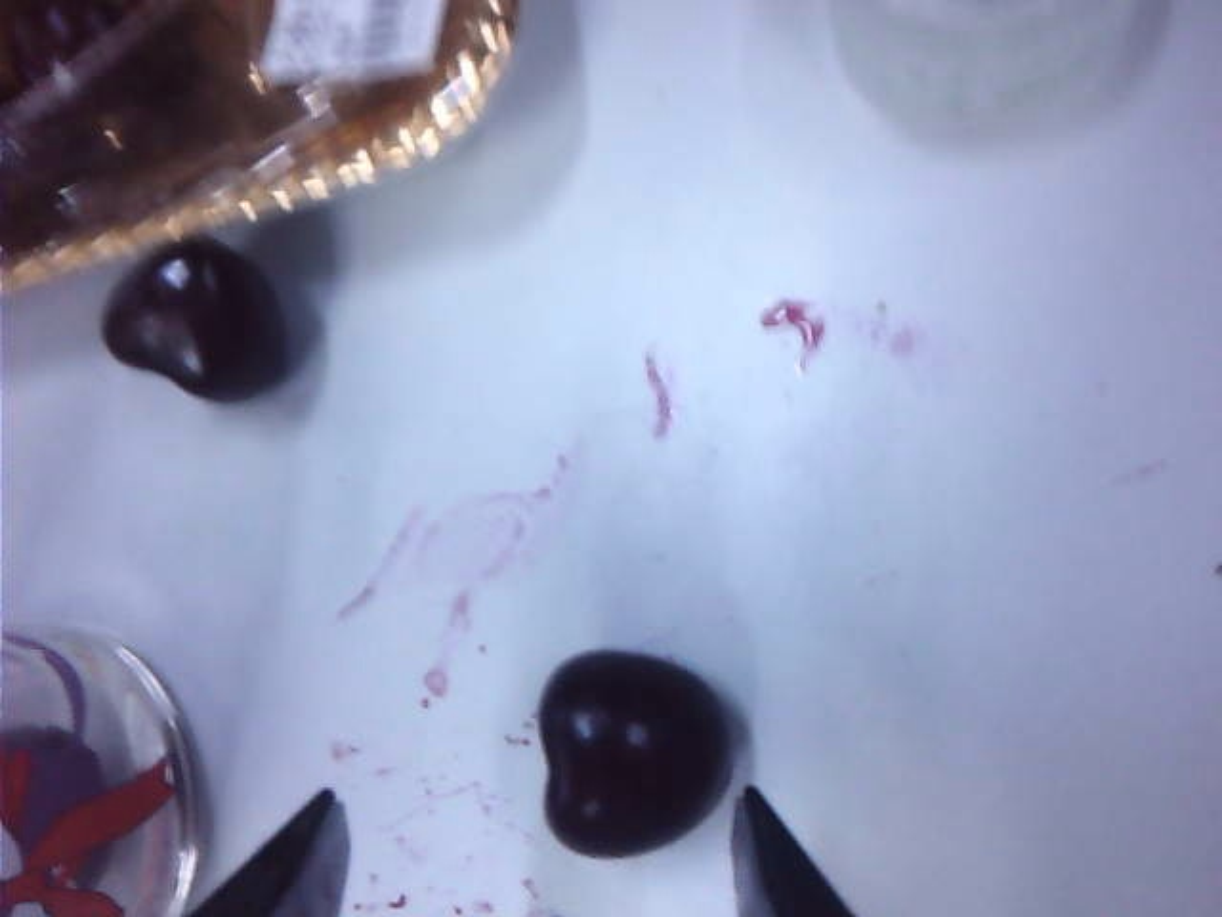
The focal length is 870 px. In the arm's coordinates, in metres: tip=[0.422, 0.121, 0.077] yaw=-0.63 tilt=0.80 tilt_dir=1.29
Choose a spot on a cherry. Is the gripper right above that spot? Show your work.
Cherry: at (631, 749)
Where the gripper would land: (613, 763)
Offset right in the picture ~ 0.002 m
Offset up in the picture ~ 0.002 m
Picture right, in the arm's axes = (cos(yaw), sin(yaw)) = (cos(-0.63), sin(-0.63)) = (0.808, -0.589)
Picture up, in the arm's axes = (-sin(yaw), cos(yaw)) = (0.589, 0.808)
Move = offset right * picture right + offset up * picture up = 0.002 * (0.808, -0.589) + 0.002 * (0.589, 0.808) = (0.003, 0.000) m
Goal = tip + move = (0.422, 0.121) + (0.003, 0.000) = (0.425, 0.121) m
Distance to move = sqrt(0.003**2 + 0.000**2) = 0.003 m
Lined up (within 0.02 m)? 0.003 < 0.02, so yes
